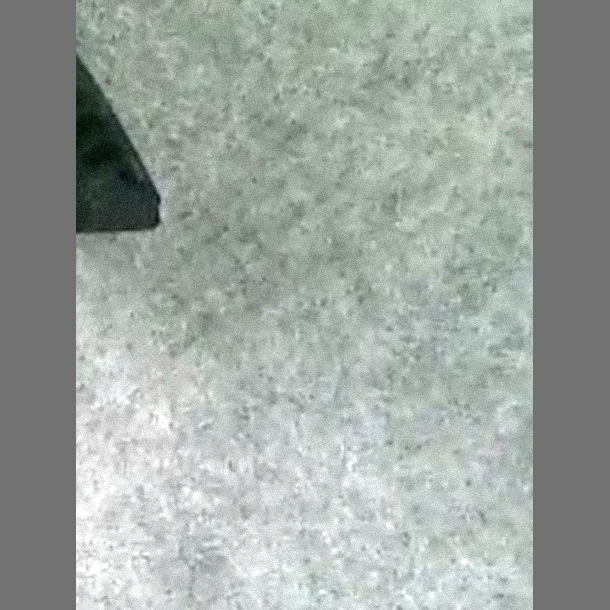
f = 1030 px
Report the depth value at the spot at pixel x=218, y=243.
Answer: 19.8 centimeters
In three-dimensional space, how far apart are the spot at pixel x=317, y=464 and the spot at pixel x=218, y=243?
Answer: 4.6 centimeters
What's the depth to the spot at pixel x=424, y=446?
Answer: 18.7 centimeters
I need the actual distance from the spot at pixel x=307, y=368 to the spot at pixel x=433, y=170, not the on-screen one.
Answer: 4.3 centimeters
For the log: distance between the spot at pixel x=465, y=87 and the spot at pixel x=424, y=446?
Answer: 6.5 centimeters
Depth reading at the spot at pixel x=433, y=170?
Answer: 18.6 centimeters
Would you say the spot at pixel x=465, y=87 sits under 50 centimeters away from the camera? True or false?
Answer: true
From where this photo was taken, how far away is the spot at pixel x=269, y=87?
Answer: 19.5 centimeters
